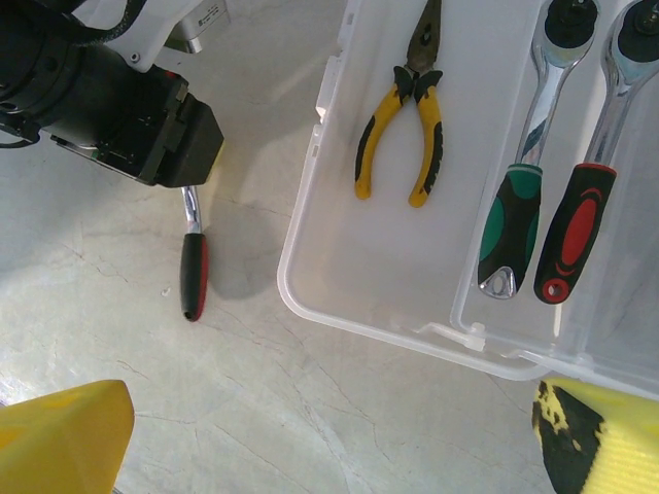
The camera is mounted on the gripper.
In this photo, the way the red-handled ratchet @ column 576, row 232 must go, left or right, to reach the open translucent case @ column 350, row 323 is left.
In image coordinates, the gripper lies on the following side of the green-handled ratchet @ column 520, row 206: left.
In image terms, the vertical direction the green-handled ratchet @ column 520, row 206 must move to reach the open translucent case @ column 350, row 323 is down.
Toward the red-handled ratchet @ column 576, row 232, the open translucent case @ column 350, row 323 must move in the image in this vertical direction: up.
